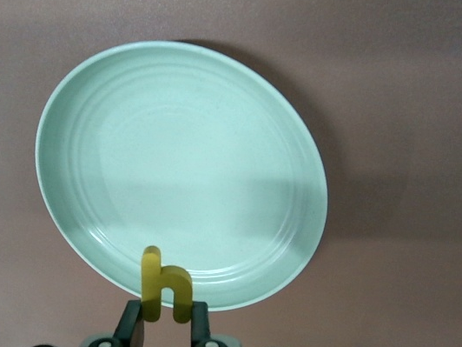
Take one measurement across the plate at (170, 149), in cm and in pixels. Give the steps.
Actual size ≈ 19.2 cm
Opposite edges: (36, 144), (326, 202)
Size in pixels = √((326 - 36)² + (202 - 144)²) = 296 px
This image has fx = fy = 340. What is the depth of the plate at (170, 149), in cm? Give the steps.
Depth = focal length × actual size / size in pixels = 340 × 19.2 / 296 = 22.1 cm
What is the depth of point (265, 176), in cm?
22.2
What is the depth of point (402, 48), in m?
0.17
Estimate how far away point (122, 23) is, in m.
0.20
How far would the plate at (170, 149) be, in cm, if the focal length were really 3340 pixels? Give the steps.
Depth = focal length × actual size / size in pixels = 3340 × 19.2 / 296 = 216.6 cm
